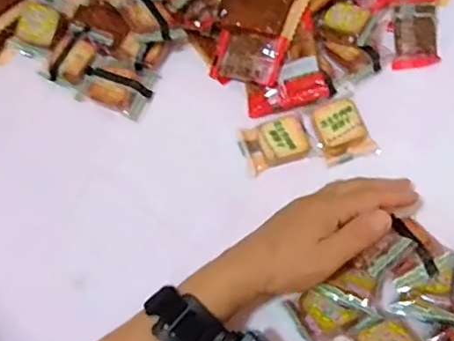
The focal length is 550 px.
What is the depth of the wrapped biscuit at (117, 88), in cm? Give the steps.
Edge pixels: (85, 74), (152, 100)
Actual size ≈ 6.7 cm
Size in the image = √((152 - 85)² + (100 - 74)²) = 72 px
Distance = focal length · actual size / size in the image = 550 · 6.7 / 72 = 51.2 cm
